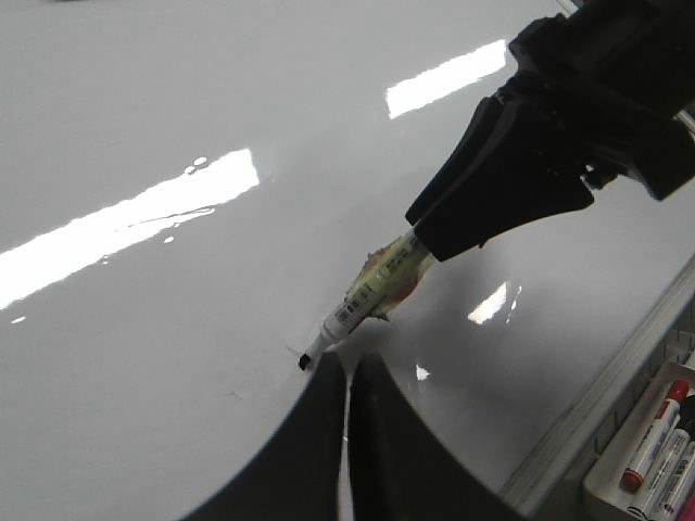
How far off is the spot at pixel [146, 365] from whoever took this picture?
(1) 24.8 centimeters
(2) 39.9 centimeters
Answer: (1)
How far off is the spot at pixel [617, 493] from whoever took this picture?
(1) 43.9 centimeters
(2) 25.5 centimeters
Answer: (1)
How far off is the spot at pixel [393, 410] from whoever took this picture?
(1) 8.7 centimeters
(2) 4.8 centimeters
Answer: (1)
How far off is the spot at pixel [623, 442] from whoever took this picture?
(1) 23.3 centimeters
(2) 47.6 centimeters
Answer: (2)
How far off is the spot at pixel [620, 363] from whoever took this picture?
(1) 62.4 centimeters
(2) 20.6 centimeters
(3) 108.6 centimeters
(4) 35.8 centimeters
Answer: (4)
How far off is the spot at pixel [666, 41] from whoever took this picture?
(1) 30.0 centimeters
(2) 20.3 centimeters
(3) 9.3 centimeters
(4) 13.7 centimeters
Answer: (2)
